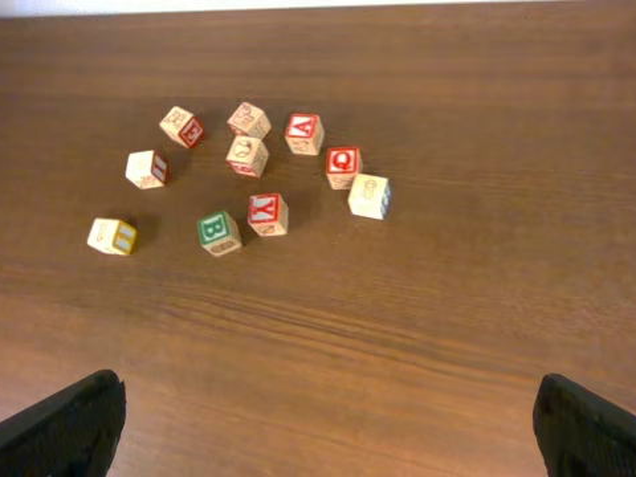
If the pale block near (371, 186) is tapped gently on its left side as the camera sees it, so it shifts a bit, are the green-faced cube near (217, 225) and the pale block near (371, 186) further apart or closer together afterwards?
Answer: Further apart
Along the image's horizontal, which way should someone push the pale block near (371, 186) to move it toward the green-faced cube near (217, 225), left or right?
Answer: Left
